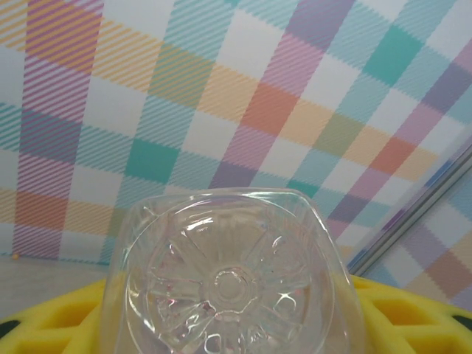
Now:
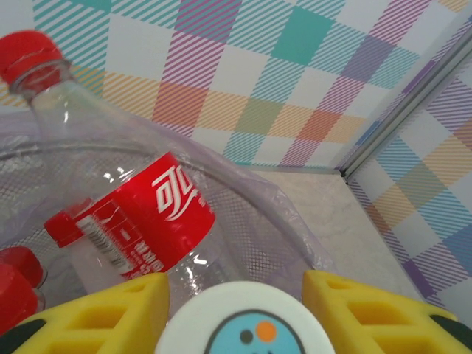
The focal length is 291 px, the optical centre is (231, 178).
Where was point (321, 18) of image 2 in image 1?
[310, 186]
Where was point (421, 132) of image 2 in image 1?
[401, 263]
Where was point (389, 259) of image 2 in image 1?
out of view
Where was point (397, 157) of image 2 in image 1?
[383, 282]
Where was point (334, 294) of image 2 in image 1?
on the gripper
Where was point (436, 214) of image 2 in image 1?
hidden
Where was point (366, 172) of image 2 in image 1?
hidden
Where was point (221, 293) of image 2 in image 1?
moved
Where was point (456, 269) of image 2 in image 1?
out of view
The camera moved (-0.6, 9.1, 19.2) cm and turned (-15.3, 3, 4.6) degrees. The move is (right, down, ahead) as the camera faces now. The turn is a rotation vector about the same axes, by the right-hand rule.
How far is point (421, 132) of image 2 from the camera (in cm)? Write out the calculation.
In image 1: (401, 263)
Lens distortion: small
Without the rotation = (401, 263) rotated by (15.3, -3, -4.6) degrees = (379, 170)
Shift in x = 379 - 421 = -42 px
Pixels from centre = 379 - 231 = 148 px
Depth = (focal length * move right - pixels from centre * move ahead) / shift = (291 * (-0.6) - 148 * 19.2) / (-42) = (-174.6 - 2841.6) / (-42) = -3016.2 / (-42) = 71.8 cm
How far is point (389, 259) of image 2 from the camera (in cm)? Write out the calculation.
In image 1: out of view, so can't triangulate
Depth by eye: about 66.5 cm
